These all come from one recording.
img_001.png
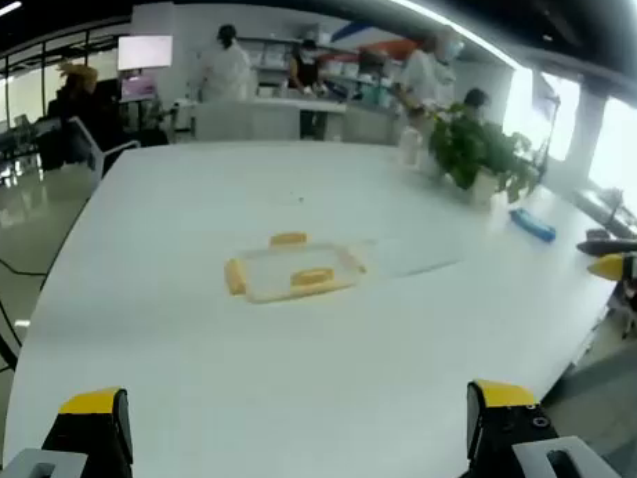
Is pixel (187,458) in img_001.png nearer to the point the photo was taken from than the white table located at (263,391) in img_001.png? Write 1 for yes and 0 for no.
1
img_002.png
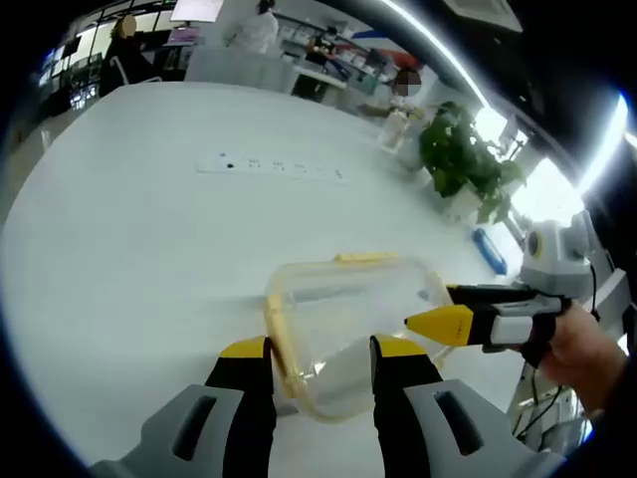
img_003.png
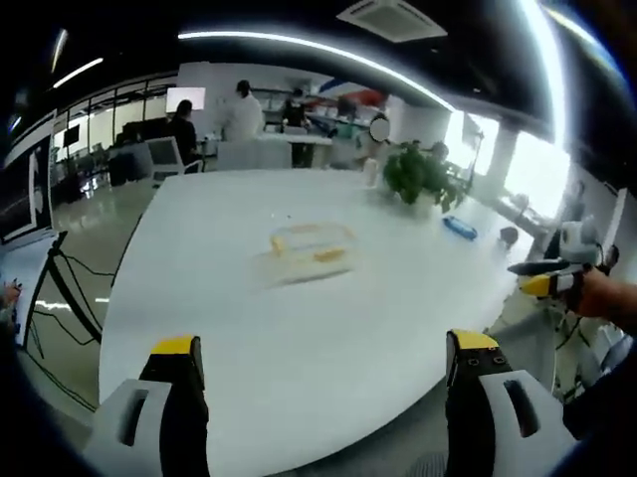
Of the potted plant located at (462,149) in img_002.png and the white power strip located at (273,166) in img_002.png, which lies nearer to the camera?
The white power strip.
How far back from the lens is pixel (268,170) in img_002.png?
32 centimetres.
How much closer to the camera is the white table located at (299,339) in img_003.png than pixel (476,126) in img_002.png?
11 centimetres.
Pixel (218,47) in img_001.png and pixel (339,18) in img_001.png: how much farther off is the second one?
247 centimetres.
